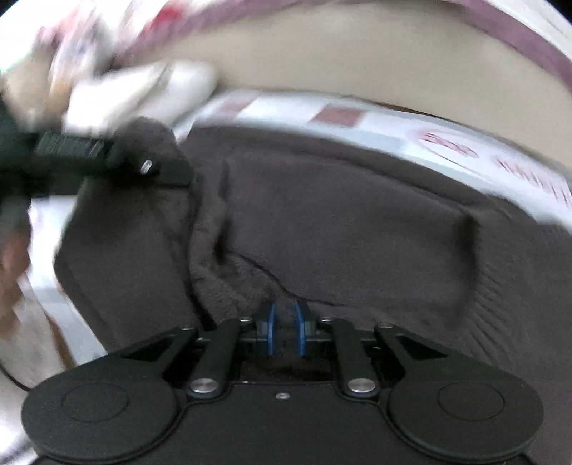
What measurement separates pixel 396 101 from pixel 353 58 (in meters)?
0.095

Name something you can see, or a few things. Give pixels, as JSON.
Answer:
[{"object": "dark brown knit garment", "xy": [339, 229]}]

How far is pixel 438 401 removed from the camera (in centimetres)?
4.7

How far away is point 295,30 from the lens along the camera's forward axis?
0.318 meters

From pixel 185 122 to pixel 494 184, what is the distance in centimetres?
52.3

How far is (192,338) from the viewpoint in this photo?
8.3 centimetres

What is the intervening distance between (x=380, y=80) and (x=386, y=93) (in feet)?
0.076

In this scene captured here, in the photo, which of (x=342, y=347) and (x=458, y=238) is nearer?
(x=342, y=347)

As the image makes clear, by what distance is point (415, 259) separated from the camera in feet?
0.536

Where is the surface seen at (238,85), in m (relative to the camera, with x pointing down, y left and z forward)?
(-0.327, 0.098, 0.455)

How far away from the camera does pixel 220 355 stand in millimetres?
70

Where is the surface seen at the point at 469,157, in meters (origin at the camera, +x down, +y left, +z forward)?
(-0.119, -0.237, 0.274)

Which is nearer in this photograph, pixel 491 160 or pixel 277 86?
pixel 491 160

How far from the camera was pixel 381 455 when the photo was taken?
3.7 centimetres

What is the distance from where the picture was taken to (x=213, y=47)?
0.393 m

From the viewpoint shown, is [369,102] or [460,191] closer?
[460,191]

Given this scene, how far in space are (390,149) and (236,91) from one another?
35.3 cm

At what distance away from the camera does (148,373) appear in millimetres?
57
